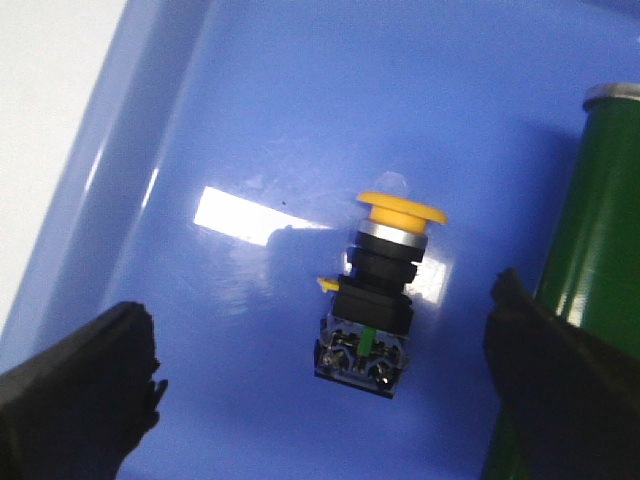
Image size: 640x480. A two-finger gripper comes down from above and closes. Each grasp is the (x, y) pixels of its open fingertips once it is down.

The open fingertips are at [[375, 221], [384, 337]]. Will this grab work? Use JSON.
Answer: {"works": false, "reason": "too_narrow"}

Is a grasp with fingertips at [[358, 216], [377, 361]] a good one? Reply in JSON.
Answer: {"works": false, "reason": "too_narrow"}

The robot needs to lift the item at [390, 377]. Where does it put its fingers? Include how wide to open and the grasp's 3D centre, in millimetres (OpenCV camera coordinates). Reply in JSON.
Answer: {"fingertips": [[297, 269], [434, 306]], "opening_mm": 62, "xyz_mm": [20, 31, 216]}

